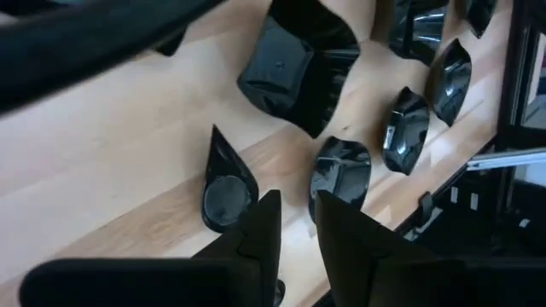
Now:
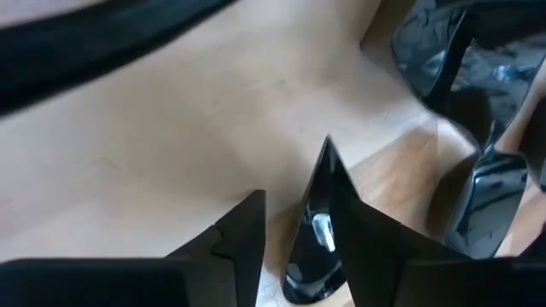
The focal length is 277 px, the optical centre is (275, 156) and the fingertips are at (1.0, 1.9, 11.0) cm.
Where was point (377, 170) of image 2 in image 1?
[264, 151]
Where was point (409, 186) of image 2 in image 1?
[290, 162]
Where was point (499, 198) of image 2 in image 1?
[354, 167]
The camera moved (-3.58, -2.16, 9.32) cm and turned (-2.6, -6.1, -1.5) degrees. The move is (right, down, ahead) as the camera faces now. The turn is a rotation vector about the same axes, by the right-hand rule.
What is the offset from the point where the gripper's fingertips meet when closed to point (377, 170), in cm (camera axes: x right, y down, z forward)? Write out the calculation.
In image 1: (264, 151)
Lens distortion: small
Corrected for the turn = (264, 151) rotated by (2.6, 6.1, 1.5) degrees = (294, 138)
Shift in x = 294 - 377 = -83 px
Pixels from centre = 294 - 275 = 19 px
Depth = (focal length * move right - pixels from centre * move ahead) / shift = (277 * (-3.58) - 19 * 9.32) / (-83) = (-991.66 - 177.08) / (-83) = -1168.74 / (-83) = 14.1 cm
Right of the camera = (x - centre x) * depth / focal length = (377 - 275) * 14.1 / 277 = 5.2 cm
Down from the camera = (y - centre y) * depth / focal length = (170 - 156) * 14.1 / 277 = 0.7 cm
Offset = (right, down, depth) - fingertips = (5.2, 0.7, 14.1) - (1.0, 1.9, 11.0) = (4.2, -1.2, 3.1) cm
Would the fingertips close on that exact spot? no
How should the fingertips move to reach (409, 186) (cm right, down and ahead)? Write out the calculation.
In image 1: (290, 162)
Lens distortion: small
Corrected for the turn = (290, 162) rotated by (2.6, 6.1, 1.5) degrees = (320, 150)
Shift in x = 320 - 409 = -89 px
Pixels from centre = 320 - 275 = 45 px
Depth = (focal length * move right - pixels from centre * move ahead) / shift = (277 * (-3.58) - 45 * 9.32) / (-89) = (-991.66 - 419.4) / (-89) = -1411.06 / (-89) = 15.9 cm
Right of the camera = (x - centre x) * depth / focal length = (409 - 275) * 15.9 / 277 = 7.7 cm
Down from the camera = (y - centre y) * depth / focal length = (186 - 156) * 15.9 / 277 = 1.7 cm
Offset = (right, down, depth) - fingertips = (7.7, 1.7, 15.9) - (1.0, 1.9, 11.0) = (6.7, -0.2, 4.9) cm
Would the fingertips close on that exact spot? no
